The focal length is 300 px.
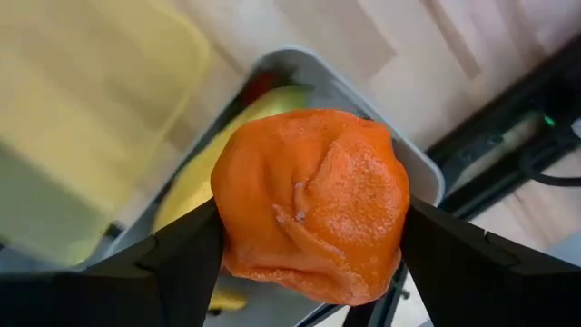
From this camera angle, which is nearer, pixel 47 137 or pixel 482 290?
pixel 482 290

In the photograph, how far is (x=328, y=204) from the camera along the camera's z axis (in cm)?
8.7

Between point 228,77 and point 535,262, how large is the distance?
0.681 ft

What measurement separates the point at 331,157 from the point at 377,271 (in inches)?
1.46

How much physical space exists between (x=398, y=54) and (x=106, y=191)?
0.27m

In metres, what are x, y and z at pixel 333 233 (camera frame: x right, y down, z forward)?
(0.013, 0.021, 0.087)

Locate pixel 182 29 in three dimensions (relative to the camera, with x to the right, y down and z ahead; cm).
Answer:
(-7.5, -9.4, 21.0)

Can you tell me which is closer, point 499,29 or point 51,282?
point 51,282

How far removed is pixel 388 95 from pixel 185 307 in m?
0.21

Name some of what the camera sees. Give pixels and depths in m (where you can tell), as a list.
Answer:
- banana (195, 195)
- clear bin (403, 150)
- orange fruit (308, 200): 0.086 m

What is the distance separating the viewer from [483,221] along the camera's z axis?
27.1 cm

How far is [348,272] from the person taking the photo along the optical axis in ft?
0.29

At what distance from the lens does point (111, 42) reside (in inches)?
8.31

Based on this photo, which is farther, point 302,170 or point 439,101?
point 439,101

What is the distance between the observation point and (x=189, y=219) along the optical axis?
8.4 cm

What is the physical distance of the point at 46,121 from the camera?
23.1cm

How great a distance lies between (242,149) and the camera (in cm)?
9.6

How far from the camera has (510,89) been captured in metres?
0.23
